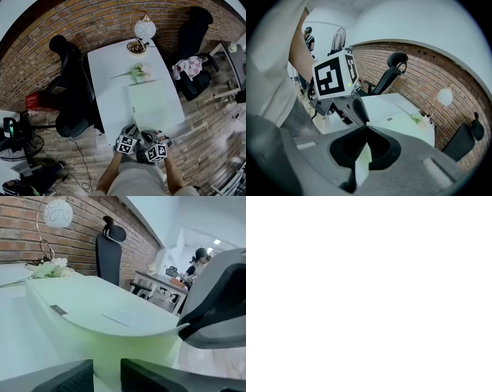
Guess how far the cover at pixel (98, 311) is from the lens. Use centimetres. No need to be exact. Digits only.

16

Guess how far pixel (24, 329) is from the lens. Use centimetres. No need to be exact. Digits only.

15

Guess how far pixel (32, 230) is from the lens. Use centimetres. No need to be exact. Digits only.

50

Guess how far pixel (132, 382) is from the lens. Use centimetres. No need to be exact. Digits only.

8

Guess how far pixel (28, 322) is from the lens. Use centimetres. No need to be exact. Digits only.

17

